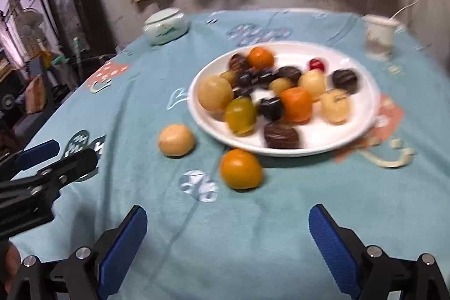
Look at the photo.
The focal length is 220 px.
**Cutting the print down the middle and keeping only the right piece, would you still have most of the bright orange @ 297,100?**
yes

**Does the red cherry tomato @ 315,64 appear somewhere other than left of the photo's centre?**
yes

